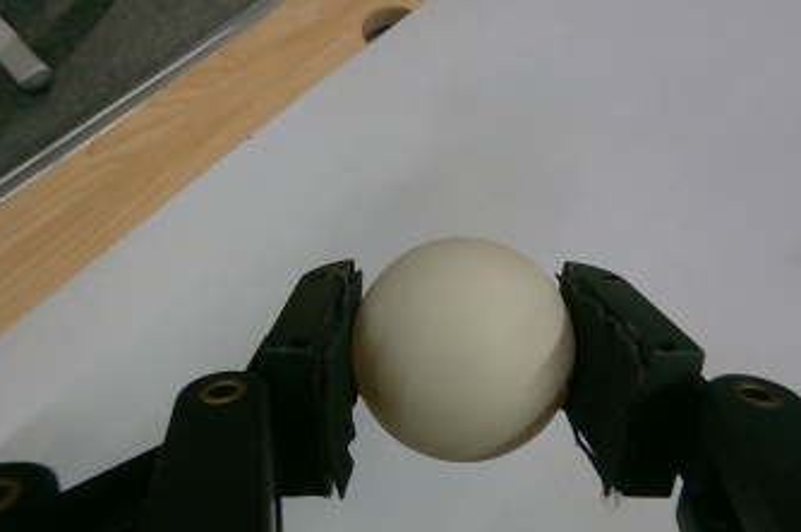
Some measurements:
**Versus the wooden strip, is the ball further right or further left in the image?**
right

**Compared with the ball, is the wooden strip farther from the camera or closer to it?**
farther

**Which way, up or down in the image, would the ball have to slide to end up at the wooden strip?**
up

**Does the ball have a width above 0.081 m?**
No

